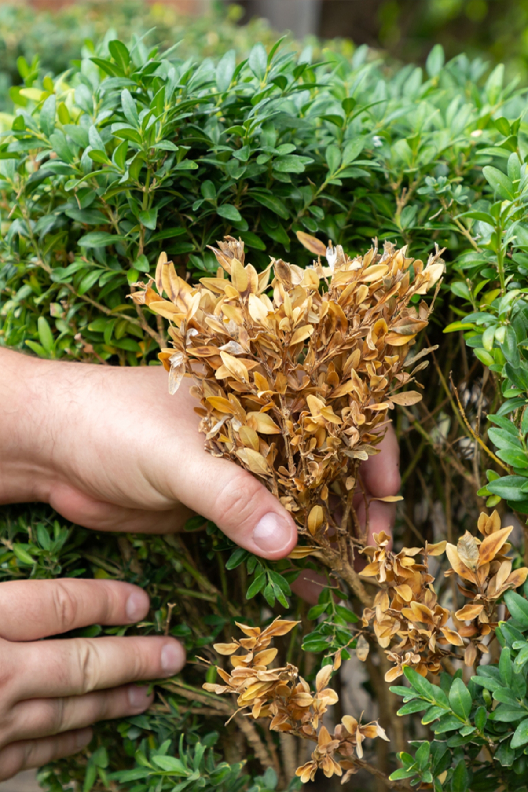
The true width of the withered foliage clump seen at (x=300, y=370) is 12.0 centimetres.
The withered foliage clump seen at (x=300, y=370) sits 48.3 centimetres from the camera.
